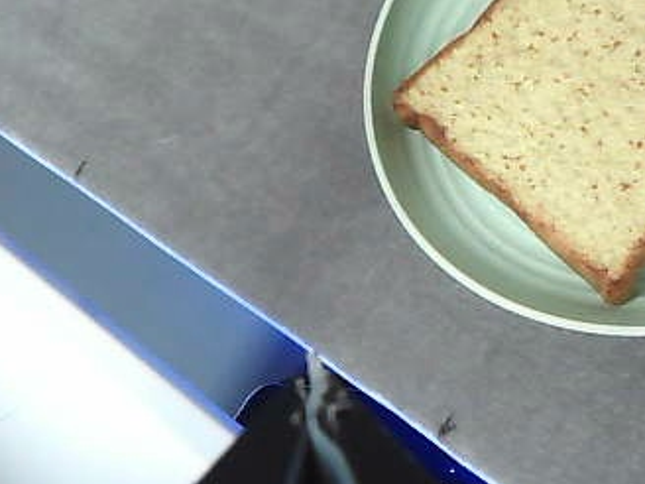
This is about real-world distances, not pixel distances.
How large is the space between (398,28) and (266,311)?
130 mm

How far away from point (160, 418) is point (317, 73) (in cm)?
16.5

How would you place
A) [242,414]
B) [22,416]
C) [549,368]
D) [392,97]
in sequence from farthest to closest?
[22,416] > [242,414] > [392,97] > [549,368]

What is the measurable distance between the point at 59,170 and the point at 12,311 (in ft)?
0.24

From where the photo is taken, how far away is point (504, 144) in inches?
12.92

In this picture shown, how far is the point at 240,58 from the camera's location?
0.41 metres

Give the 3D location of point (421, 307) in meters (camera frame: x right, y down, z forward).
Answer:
(0.039, 0.026, 0.351)

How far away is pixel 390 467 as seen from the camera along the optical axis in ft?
0.33

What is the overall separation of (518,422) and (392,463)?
23.7 centimetres

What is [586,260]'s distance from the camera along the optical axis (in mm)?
310

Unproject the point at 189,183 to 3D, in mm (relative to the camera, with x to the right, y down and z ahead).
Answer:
(-61, -27, 403)

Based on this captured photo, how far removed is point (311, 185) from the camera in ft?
1.25

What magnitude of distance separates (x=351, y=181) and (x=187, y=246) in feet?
0.26

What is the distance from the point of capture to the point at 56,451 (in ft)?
1.30

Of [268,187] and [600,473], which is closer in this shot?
[600,473]

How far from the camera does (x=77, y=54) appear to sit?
44.9cm

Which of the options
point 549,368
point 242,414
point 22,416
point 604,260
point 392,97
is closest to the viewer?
point 604,260

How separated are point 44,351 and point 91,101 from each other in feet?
0.41

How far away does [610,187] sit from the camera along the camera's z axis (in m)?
0.31

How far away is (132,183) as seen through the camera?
415 millimetres

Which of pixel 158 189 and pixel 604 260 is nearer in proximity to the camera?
pixel 604 260

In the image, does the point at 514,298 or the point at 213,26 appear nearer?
the point at 514,298

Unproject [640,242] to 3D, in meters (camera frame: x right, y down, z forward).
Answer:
(0.108, 0.000, 0.304)
